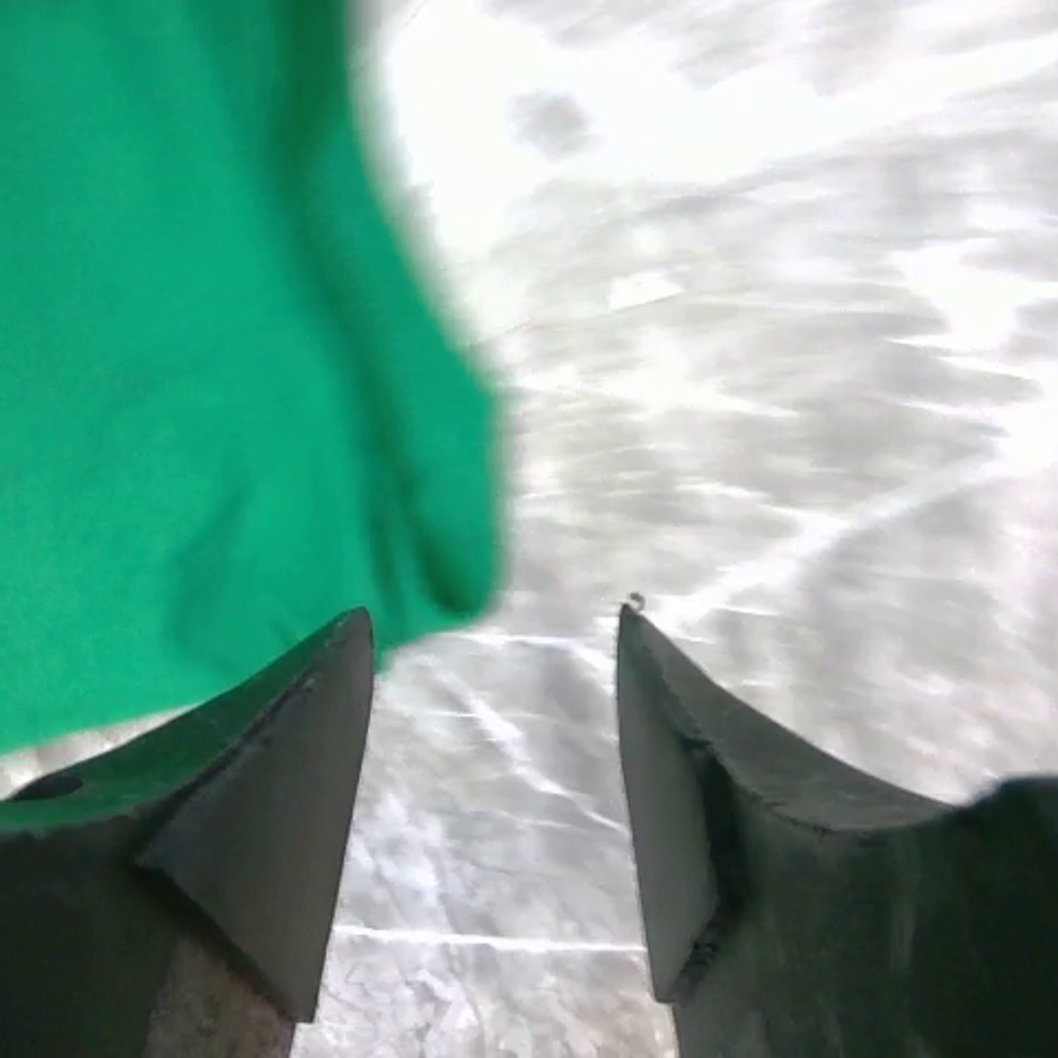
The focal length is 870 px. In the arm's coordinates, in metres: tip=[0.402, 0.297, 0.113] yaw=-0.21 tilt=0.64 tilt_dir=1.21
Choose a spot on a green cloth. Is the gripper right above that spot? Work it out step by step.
Green cloth: at (144, 413)
Going straight down, the gripper lands at: (469, 510)
Offset right in the image: about -0.082 m
Offset up in the image: about 0.030 m
Image right, in the arm's axes = (cos(yaw), sin(yaw)) = (cos(-0.21), sin(-0.21)) = (0.978, -0.208)
Image up, in the arm's axes = (-sin(yaw), cos(yaw)) = (0.208, 0.978)
Move = offset right * image right + offset up * image up = -0.082 * (0.978, -0.208) + 0.030 * (0.208, 0.978) = (-0.074, 0.046) m
New position = tip + move = (0.402, 0.297) + (-0.074, 0.046) = (0.328, 0.343) m
Length of the move = sqrt((-0.074)^2 + 0.046^2) = 0.087 m
Lined up (within 0.02 m)? 0.087 >= 0.02, so no
